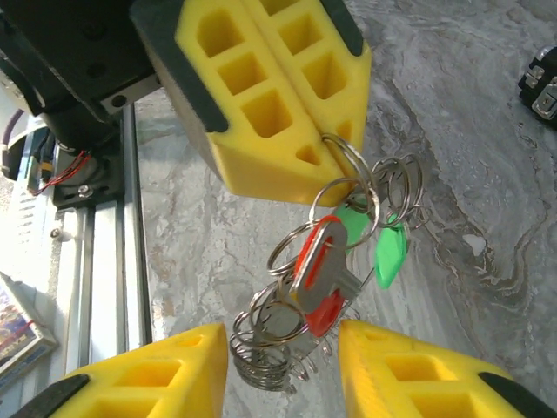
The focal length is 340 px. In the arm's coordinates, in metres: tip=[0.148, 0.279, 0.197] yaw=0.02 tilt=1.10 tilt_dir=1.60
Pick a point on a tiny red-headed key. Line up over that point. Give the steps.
Tiny red-headed key: pixel (315, 266)
Going straight down, the gripper lands at: (290, 416)
Error right in the image ≈ 0.008 m
Error up in the image ≈ 0.013 m
Image right, in the arm's axes = (cos(yaw), sin(yaw)) = (cos(0.02), sin(0.02)) = (1.000, 0.020)
Image up, in the arm's axes = (-sin(yaw), cos(yaw)) = (-0.020, 1.000)
Move = error right × image right + error up × image up = 0.008 × (1.000, 0.020) + 0.013 × (-0.020, 1.000) = (0.008, 0.013) m
Target = tip + move = (0.148, 0.279) + (0.008, 0.013) = (0.156, 0.292) m
Length of the move = √(0.008² + 0.013²) = 0.015 m
Lined up before moving (within 0.02 m)? 0.015 < 0.02, so yes
